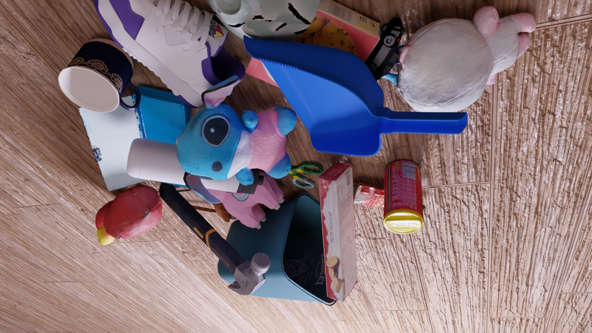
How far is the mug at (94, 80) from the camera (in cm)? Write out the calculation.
Edges: (58, 75), (132, 75)
True size parallel to the image plane ≈ 11.3 cm
Apparent size = 132 − 58 = 74 px
Focal length ≈ 420 px
Distance from the camera = focal length × true size / apparent size = 420 × 11.3 / 74 = 64.1 cm
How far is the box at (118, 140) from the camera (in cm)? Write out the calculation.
Edges: (92, 151), (190, 114)
True size parallel to the image plane ≈ 19.4 cm
Apparent size = √((190 − 92)² + (151 − 114)²) = 105 px
Distance from the camera = focal length × true size / apparent size = 420 × 19.4 / 105 = 77.6 cm
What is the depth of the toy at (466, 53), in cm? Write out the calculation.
Edges: (417, 111), (526, 13)
True size parallel to the image plane ≈ 18.9 cm
Apparent size = √((526 − 417)² + (111 − 13)²) = 147 px
Distance from the camera = focal length × true size / apparent size = 420 × 18.9 / 147 = 54.0 cm
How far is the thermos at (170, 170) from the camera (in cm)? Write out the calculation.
Edges: (127, 158), (257, 184)
True size parallel to the image plane ≈ 23.6 cm
Apparent size = √((257 − 127)² + (184 − 158)²) = 133 px
Distance from the camera = focal length × true size / apparent size = 420 × 23.6 / 133 = 74.5 cm
